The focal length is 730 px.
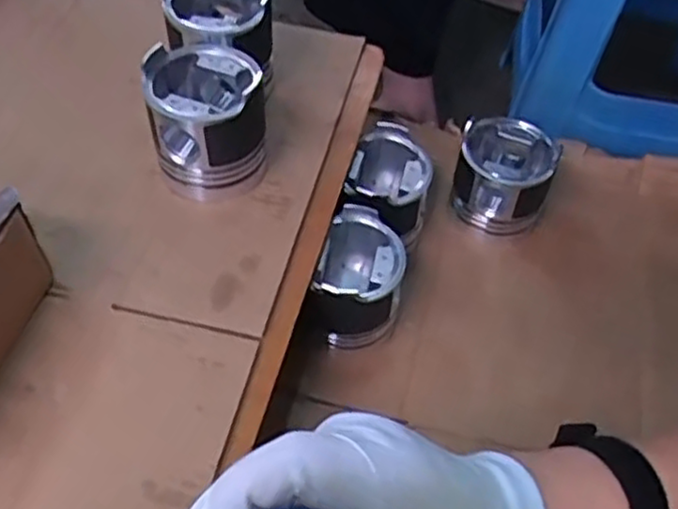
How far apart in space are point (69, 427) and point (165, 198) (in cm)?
21.8

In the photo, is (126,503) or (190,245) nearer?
(126,503)

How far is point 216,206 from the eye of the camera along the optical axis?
0.639 metres

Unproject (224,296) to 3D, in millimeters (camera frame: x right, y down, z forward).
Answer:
(-92, 34, 584)

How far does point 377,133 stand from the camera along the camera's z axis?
2.427 feet

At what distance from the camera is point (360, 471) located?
248 mm

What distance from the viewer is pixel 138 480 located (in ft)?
1.622

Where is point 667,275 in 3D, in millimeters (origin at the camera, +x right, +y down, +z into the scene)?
(357, 23, 790)

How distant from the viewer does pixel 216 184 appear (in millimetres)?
639

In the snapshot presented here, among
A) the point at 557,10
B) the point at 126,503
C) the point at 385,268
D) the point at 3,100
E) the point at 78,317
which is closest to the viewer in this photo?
the point at 126,503

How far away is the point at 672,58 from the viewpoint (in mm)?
1159

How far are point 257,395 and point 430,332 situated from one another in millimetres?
222

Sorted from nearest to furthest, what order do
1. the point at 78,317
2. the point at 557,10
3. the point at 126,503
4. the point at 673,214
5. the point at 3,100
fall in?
the point at 126,503 < the point at 78,317 < the point at 3,100 < the point at 673,214 < the point at 557,10

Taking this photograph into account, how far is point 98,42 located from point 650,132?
0.710 m

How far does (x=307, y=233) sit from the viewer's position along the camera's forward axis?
63.7cm

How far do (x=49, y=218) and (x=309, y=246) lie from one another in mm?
231

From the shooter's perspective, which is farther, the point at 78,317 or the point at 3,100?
the point at 3,100

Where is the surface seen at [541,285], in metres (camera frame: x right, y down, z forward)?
(0.214, 0.032, 0.768)

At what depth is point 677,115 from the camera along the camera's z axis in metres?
0.953

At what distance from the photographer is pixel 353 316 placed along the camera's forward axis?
25.08 inches

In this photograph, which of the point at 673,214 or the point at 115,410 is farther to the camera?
the point at 673,214

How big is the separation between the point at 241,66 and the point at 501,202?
29.8 cm

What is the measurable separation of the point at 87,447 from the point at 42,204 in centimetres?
24.8
